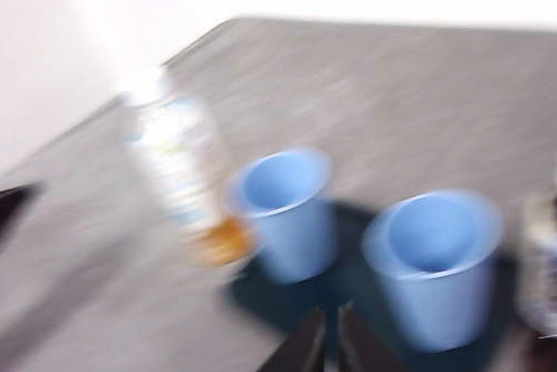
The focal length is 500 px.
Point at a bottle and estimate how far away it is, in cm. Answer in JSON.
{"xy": [172, 139], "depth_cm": 45.6}
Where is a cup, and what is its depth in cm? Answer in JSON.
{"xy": [430, 245], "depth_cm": 41.3}
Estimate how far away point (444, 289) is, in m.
0.344
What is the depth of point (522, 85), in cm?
63.8
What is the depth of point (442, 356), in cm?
40.3
